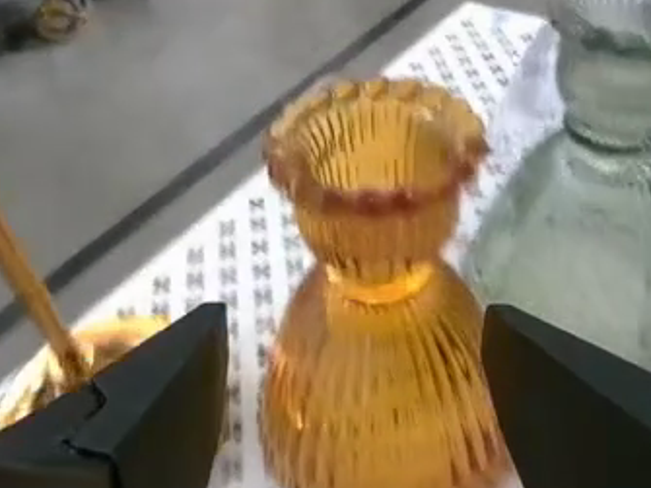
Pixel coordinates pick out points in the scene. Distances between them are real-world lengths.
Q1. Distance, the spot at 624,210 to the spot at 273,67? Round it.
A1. About 208 centimetres.

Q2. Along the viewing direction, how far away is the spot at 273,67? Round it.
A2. The spot at 273,67 sits about 214 centimetres away.

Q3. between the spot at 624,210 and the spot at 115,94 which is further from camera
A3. Probably the spot at 115,94.

